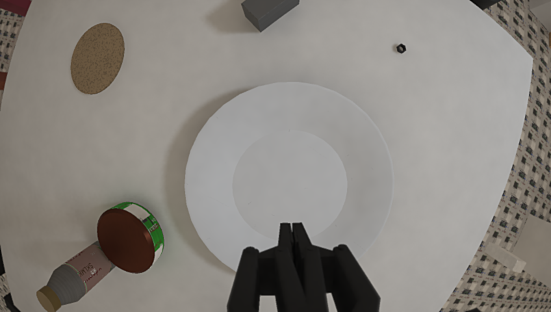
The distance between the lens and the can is 0.243m.
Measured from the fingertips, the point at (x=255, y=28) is 0.211m away.
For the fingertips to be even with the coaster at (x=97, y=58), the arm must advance 0.109m.
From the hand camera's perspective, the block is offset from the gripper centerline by 0.183m up.
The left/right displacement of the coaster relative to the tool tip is 0.233m to the left.
